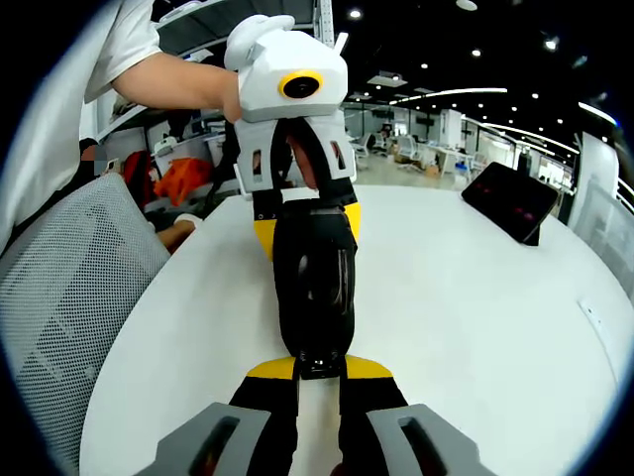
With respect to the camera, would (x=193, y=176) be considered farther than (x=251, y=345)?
Yes

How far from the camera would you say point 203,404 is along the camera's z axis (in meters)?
0.092

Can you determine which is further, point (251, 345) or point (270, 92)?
point (251, 345)

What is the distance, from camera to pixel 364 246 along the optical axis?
24.5cm

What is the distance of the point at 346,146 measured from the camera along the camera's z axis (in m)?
0.155

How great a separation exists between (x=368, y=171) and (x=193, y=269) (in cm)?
392.1

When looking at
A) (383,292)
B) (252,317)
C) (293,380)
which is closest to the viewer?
(293,380)

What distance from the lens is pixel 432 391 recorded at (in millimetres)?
98

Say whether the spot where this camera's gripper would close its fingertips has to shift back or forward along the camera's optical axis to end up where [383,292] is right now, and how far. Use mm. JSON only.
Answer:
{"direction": "forward", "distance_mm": 54}

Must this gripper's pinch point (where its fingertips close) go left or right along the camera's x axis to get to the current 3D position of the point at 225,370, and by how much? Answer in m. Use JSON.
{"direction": "left", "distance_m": 0.069}

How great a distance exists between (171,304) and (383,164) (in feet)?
15.584

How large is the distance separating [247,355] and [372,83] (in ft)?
18.773

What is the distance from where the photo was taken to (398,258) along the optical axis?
8.74 inches

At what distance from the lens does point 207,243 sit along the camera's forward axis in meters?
0.266

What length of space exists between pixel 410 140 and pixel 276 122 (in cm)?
501.6

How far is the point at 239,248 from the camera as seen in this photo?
0.252m

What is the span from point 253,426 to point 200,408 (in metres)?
0.087

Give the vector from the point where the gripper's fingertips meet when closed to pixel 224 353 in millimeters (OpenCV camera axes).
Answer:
(-73, 11, 3)

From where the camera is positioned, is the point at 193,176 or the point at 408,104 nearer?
the point at 193,176

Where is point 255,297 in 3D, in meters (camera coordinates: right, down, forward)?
(-0.058, 0.039, 0.178)

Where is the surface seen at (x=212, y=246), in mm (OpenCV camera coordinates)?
(-145, -9, 258)

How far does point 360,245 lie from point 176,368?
226mm

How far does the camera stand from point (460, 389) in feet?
0.307

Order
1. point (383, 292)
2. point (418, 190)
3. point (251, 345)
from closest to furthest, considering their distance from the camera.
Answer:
point (251, 345), point (383, 292), point (418, 190)

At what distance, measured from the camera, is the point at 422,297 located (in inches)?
6.70

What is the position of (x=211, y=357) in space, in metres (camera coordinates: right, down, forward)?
(-0.079, 0.076, 0.124)

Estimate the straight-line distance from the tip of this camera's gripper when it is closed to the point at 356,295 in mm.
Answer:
65
